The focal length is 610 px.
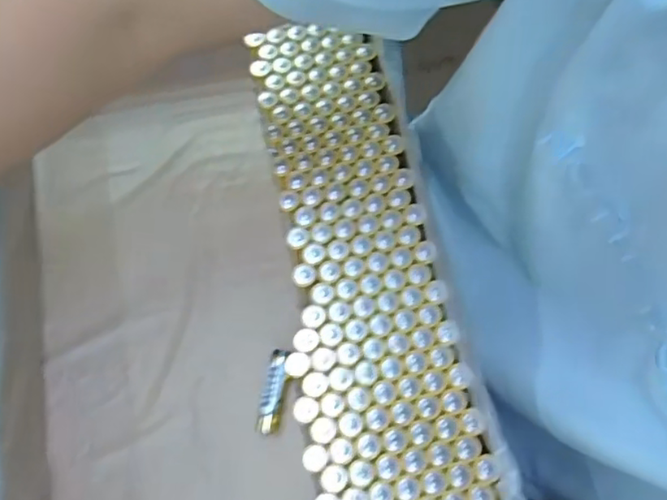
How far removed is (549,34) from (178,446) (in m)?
0.30

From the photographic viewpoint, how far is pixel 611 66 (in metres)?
0.24

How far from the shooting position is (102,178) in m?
0.42

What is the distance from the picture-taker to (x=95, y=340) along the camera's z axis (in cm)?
38.1

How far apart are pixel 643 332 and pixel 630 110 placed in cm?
10.9

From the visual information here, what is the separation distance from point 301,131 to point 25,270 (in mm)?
185

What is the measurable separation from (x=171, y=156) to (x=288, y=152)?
0.331ft

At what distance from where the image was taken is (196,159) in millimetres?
429

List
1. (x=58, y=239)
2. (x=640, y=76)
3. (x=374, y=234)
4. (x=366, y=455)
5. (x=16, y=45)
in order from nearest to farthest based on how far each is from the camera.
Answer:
(x=640, y=76), (x=16, y=45), (x=366, y=455), (x=374, y=234), (x=58, y=239)

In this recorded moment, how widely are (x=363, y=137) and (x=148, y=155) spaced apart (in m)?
0.16

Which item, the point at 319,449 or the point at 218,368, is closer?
the point at 319,449

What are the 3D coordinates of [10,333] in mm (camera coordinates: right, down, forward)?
(-182, 47, 342)

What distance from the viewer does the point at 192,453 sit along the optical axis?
0.36 meters

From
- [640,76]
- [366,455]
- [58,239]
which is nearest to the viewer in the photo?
[640,76]

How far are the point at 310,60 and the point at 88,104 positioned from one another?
15.0 centimetres

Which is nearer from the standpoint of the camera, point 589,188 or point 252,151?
point 589,188

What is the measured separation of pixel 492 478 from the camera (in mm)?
311

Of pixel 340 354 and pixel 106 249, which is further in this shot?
pixel 106 249

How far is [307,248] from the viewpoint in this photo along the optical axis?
0.35 meters

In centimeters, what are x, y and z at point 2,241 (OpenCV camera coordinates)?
(-18.8, -0.5, 34.6)

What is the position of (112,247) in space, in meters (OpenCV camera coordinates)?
(-0.149, -0.002, 0.409)

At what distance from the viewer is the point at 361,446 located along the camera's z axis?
1.040ft

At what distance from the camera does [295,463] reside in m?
0.36
